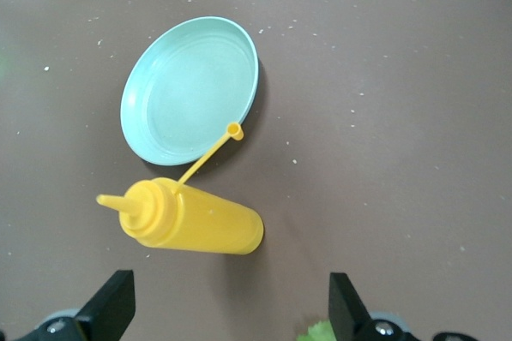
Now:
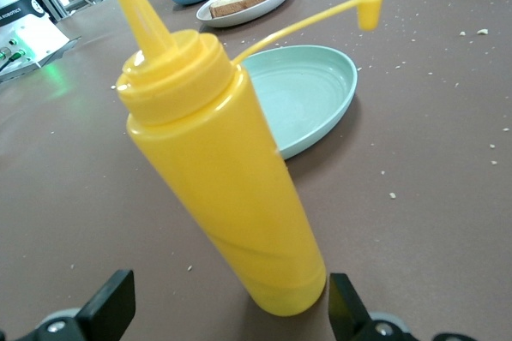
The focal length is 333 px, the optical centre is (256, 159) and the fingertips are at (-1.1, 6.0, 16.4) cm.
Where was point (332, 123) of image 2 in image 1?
[249, 107]
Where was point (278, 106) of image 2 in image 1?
[203, 86]
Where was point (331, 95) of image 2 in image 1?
[242, 67]
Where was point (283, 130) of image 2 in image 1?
[214, 113]
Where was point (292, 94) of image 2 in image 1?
[210, 68]
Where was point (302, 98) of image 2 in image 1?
[219, 72]
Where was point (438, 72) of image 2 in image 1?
[321, 32]
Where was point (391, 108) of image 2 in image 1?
[289, 77]
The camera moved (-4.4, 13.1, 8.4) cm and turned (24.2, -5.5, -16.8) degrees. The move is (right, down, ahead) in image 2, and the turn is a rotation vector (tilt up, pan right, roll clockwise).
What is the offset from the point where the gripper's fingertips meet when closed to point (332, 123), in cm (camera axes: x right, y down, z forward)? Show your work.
Same point in image 1: (249, 107)
Lens distortion: small
Corrected for the turn = (249, 107) rotated by (-24.2, 5.5, 16.8) degrees = (276, 253)
Parallax in y = 253 − 123 = 130 px
Pixels from centre = 253 − 159 = 94 px
Depth = (focal length × move down − pixels from centre × move ahead) ÷ parallax = (333 × 13.1 − 94 × 8.4) ÷ 130 = (4362.3 − 789.6) ÷ 130 = 3572.7 ÷ 130 = 27.5 cm
Right of the camera = (x − centre x) × depth ÷ focal length = (332 − 256) × 27.5 ÷ 333 = 6.3 cm
Down from the camera = (y − centre y) × depth ÷ focal length = (123 − 159) × 27.5 ÷ 333 = -3.0 cm
From the fingertips = (right, down, depth) − fingertips = (6.3, -3.0, 27.5) − (-1.1, 6.0, 16.4) = (7.4, -9.0, 11.1) cm
Would closing now pinch that exact spot? no
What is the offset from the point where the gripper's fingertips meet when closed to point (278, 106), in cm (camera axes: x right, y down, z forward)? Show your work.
Same point in image 1: (203, 86)
Lens distortion: small
Corrected for the turn = (203, 86) rotated by (-24.2, 5.5, 16.8) degrees = (238, 219)
Parallax in y = 219 − 106 = 113 px
Pixels from centre = 219 − 159 = 60 px
Depth = (focal length × move down − pixels from centre × move ahead) ÷ parallax = (333 × 13.1 − 60 × 8.4) ÷ 113 = (4362.3 − 504) ÷ 113 = 3858.3 ÷ 113 = 34.1 cm
Right of the camera = (x − centre x) × depth ÷ focal length = (278 − 256) × 34.1 ÷ 333 = 2.3 cm
Down from the camera = (y − centre y) × depth ÷ focal length = (106 − 159) × 34.1 ÷ 333 = -5.4 cm
From the fingertips = (right, down, depth) − fingertips = (2.3, -5.4, 34.1) − (-1.1, 6.0, 16.4) = (3.4, -11.4, 17.7) cm
Would closing now pinch that exact spot? no
